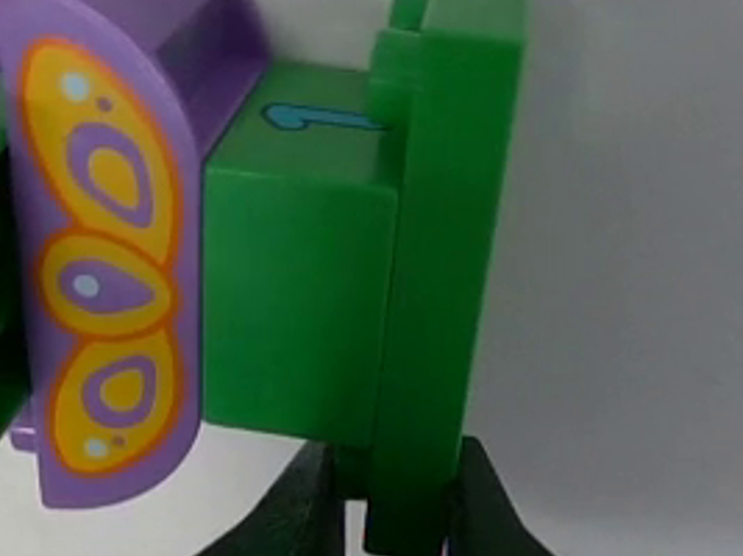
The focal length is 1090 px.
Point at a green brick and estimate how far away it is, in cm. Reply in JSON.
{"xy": [299, 204], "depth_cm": 11.0}
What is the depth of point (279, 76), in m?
0.127
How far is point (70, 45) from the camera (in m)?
0.103
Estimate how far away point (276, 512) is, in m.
0.112
